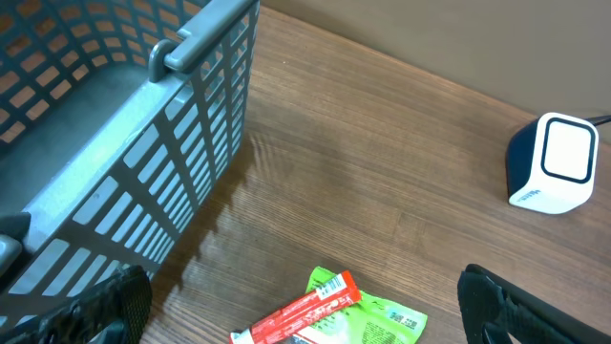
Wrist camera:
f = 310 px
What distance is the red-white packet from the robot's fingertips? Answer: approx 263mm
